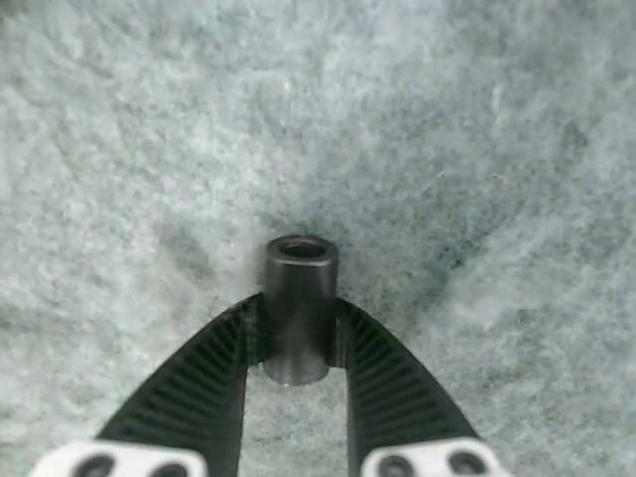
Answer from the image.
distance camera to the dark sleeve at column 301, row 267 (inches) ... 4.0
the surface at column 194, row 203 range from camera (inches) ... 4.4
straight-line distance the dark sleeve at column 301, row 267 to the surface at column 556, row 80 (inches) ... 2.8
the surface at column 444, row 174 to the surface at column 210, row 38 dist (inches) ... 2.5
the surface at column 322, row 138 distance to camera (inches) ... 4.2
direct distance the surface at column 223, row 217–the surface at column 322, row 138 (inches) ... 1.3
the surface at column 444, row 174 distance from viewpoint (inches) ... 4.3
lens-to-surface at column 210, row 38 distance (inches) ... 3.9
